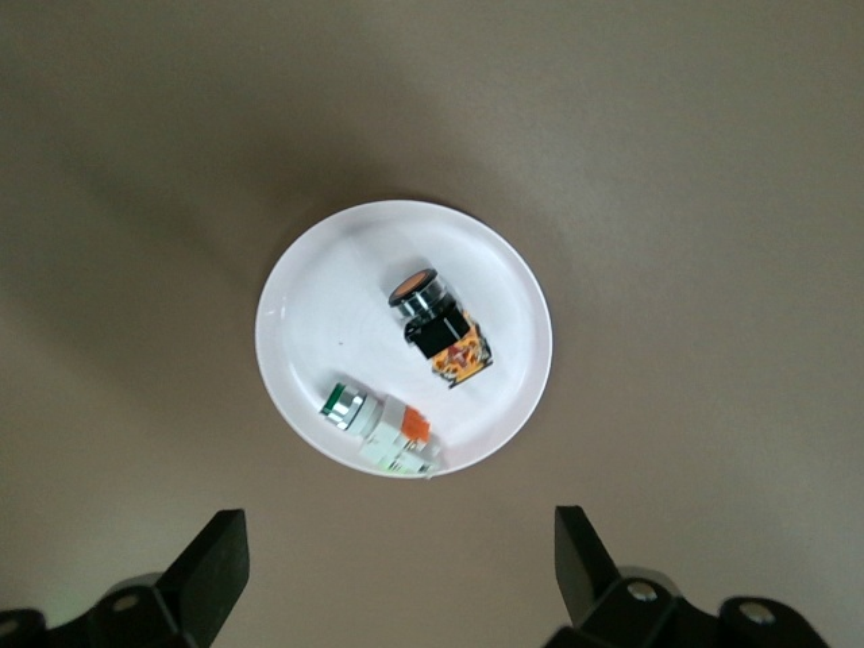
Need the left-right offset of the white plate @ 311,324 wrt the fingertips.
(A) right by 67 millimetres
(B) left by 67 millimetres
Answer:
B
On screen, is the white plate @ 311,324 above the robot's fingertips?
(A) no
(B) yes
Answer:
B
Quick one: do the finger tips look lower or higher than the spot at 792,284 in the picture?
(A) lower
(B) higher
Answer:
A
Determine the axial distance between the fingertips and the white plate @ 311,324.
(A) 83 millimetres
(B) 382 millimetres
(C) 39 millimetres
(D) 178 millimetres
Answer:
D
